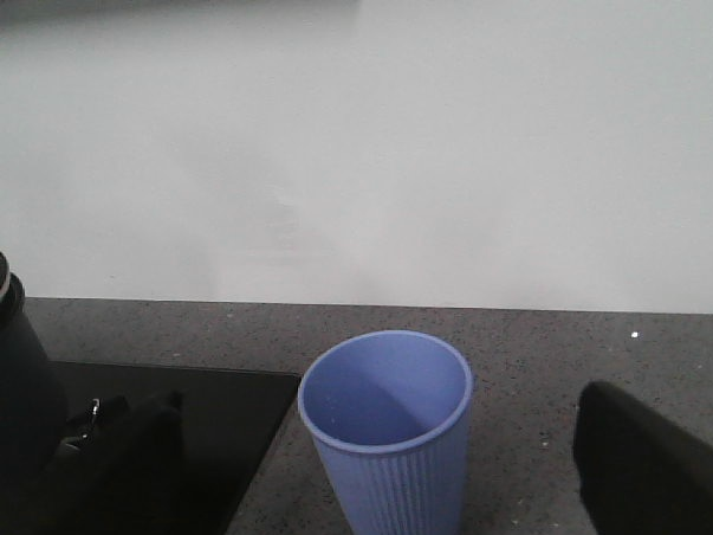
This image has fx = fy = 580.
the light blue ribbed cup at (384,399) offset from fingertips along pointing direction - 18 centimetres
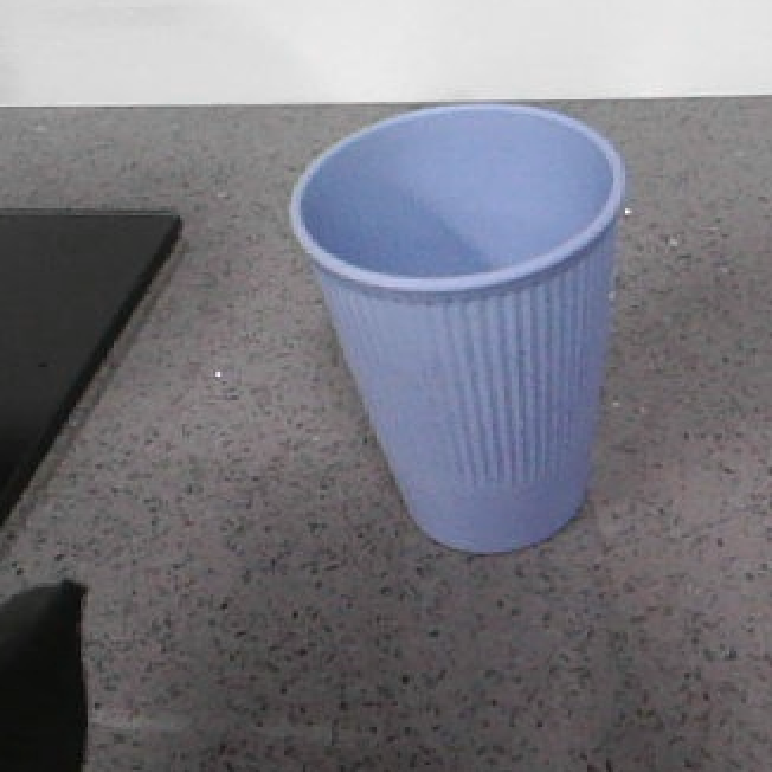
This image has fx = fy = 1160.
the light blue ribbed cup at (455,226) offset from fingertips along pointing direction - 22 centimetres
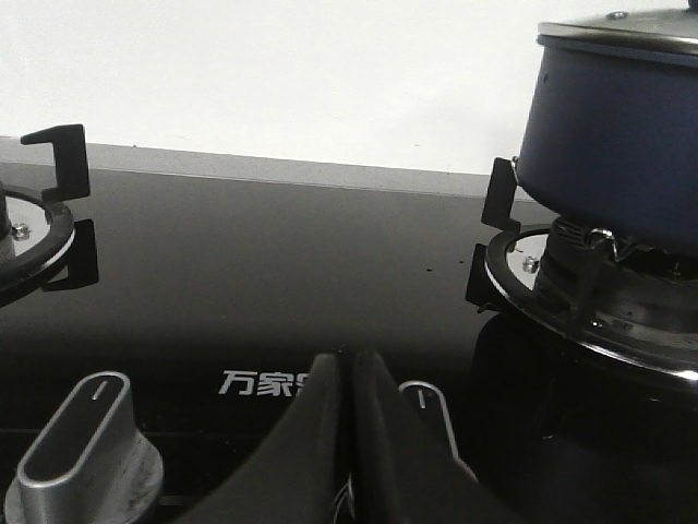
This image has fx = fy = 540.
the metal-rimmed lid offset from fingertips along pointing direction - 15 centimetres
